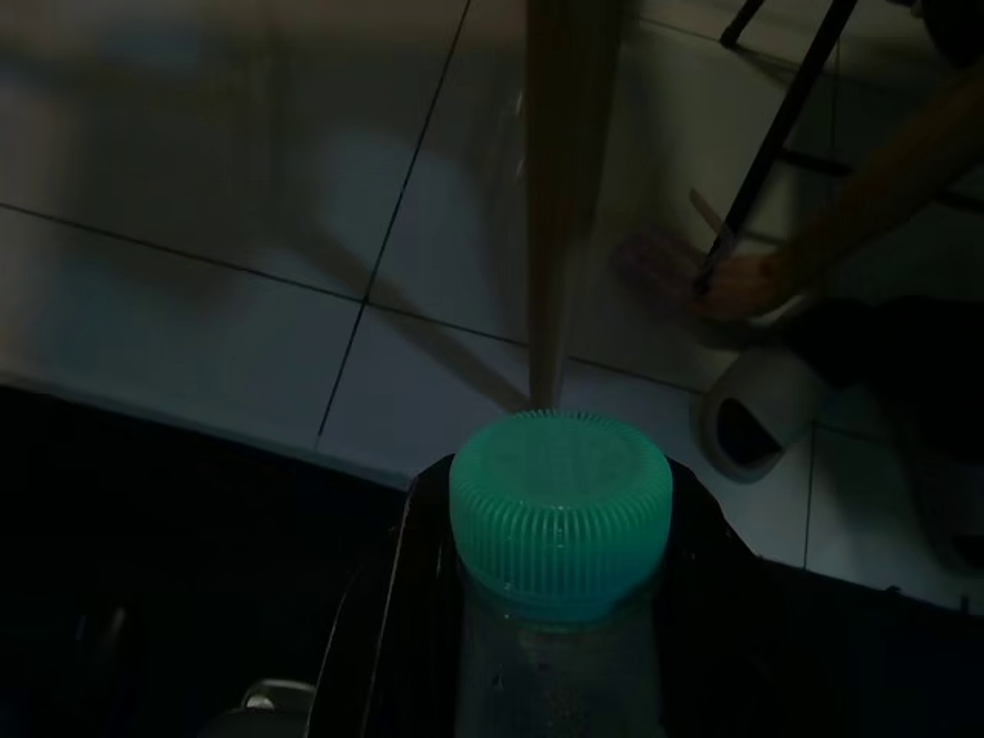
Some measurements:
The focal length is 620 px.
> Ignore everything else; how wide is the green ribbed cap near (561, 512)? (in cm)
2.5 centimetres
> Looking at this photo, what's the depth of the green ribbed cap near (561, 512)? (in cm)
6.5 centimetres
